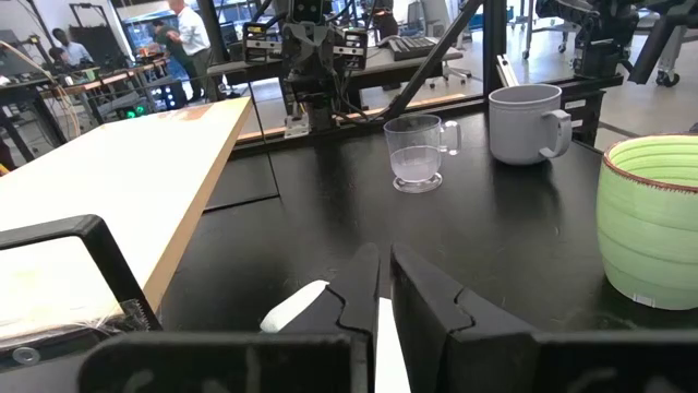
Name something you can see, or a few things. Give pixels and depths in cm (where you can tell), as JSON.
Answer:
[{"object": "grey-blue mug", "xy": [529, 123], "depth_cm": 43.3}, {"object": "glass cup", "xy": [414, 153]}, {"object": "green mug", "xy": [650, 218], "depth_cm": 21.3}]

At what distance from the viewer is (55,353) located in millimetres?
118

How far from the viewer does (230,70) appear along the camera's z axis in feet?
3.74

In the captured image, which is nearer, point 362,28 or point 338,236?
point 338,236

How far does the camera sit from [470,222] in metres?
0.39

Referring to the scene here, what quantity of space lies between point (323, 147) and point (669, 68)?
155.56 inches

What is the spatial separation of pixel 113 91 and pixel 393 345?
5041mm

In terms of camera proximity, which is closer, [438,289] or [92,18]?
[438,289]

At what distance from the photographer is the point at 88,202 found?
0.718ft

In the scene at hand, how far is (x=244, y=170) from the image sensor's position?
638mm

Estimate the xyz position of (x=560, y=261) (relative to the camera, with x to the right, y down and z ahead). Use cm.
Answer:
(18.4, 5.4, 31.0)

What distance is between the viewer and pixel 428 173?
46.2 cm

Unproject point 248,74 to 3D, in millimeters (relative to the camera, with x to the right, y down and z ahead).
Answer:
(-334, -404, 1135)

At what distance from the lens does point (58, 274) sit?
0.15m

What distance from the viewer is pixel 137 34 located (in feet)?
13.29

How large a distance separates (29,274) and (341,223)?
0.30m

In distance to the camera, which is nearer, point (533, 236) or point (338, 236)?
point (533, 236)

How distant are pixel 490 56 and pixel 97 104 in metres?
4.81
